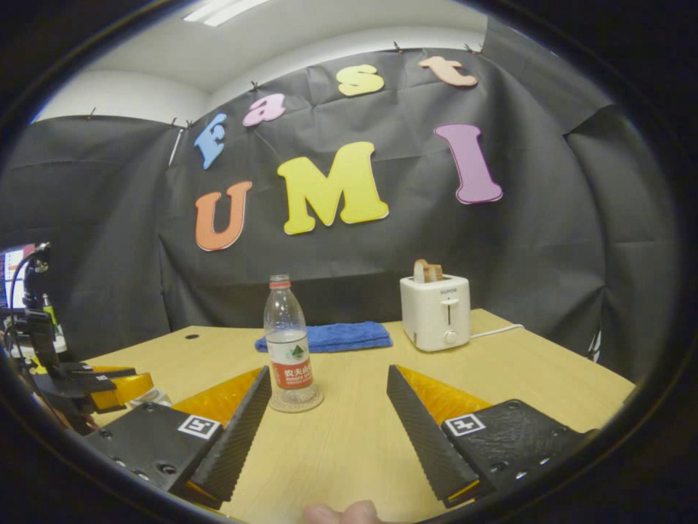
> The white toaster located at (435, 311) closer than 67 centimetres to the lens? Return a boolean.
True
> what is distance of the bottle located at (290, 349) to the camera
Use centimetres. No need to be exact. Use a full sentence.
The range from the camera to the bottle located at (290, 349) is 30 centimetres.
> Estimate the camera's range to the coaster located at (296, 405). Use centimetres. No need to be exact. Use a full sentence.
The camera is separated from the coaster located at (296, 405) by 29 centimetres.
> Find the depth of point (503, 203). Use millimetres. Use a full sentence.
The camera is separated from point (503, 203) by 545 millimetres.
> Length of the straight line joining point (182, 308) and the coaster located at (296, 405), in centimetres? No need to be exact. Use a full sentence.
distance from point (182, 308) to the coaster located at (296, 405) is roughly 96 centimetres
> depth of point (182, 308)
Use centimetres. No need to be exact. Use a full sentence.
In camera coordinates, point (182, 308) has a depth of 90 centimetres.
